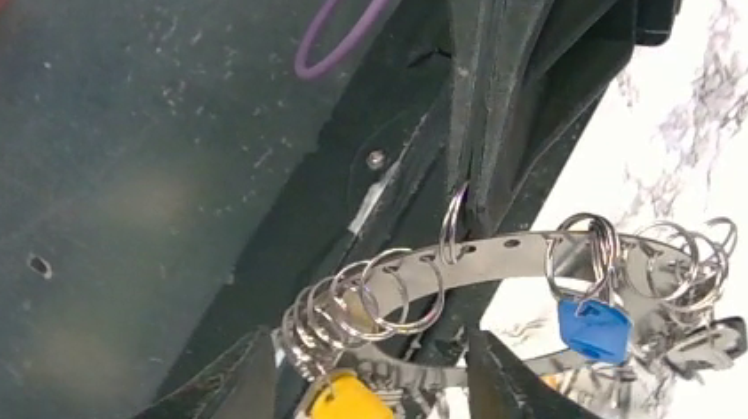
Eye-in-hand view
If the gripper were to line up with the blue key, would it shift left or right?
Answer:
right
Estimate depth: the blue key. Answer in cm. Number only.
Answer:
17
